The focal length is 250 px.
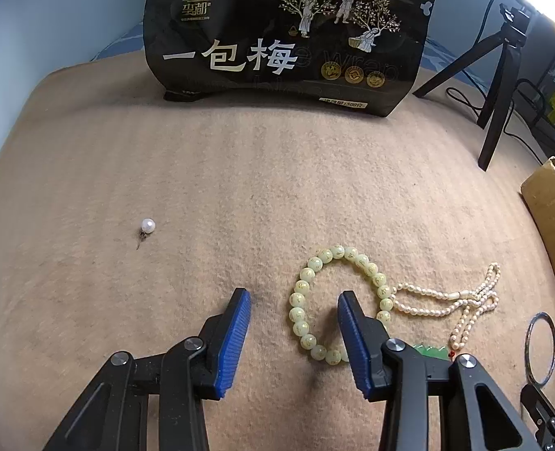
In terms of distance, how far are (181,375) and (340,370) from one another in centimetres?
7.9

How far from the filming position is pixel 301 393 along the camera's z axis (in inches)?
3.93

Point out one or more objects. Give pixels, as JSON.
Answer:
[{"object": "pale yellow-green bead bracelet", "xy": [334, 300]}]

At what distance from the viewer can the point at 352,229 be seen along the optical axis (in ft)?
0.48

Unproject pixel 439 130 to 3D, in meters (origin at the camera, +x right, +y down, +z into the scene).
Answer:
(0.179, -0.108, 0.226)

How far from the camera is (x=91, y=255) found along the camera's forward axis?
0.12m

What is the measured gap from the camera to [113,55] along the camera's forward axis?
0.31 metres

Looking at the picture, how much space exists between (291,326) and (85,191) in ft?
0.55

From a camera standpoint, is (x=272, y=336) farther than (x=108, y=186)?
No

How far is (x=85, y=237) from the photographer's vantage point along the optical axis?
0.13 metres

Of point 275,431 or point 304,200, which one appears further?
point 304,200

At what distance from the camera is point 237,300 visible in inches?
4.19

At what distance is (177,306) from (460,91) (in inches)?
20.08

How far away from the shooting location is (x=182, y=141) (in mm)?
174

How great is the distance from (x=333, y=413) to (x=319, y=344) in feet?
0.12

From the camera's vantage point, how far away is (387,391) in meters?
0.06

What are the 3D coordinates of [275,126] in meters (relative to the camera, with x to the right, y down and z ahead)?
(-0.002, -0.078, 0.190)

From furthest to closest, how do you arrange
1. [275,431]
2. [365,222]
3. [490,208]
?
[490,208] → [365,222] → [275,431]
